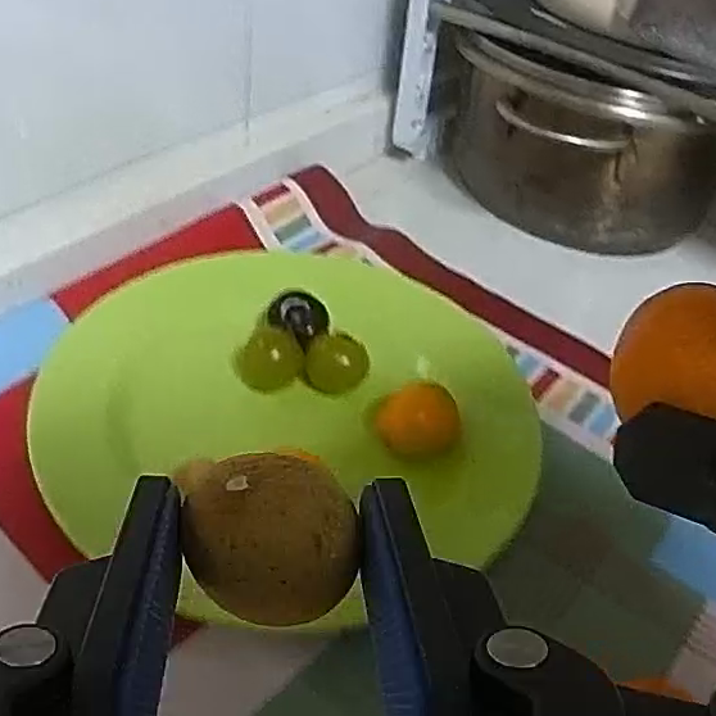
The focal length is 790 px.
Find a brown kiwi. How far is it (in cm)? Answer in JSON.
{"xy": [273, 560], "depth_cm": 10.9}
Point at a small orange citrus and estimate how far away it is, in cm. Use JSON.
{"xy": [417, 421], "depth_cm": 32.3}
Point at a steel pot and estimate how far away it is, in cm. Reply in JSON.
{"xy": [588, 175], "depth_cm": 44.4}
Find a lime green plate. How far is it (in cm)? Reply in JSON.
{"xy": [100, 406], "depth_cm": 34.0}
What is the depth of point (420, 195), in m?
0.53
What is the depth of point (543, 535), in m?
0.31
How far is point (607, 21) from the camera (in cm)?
41.3
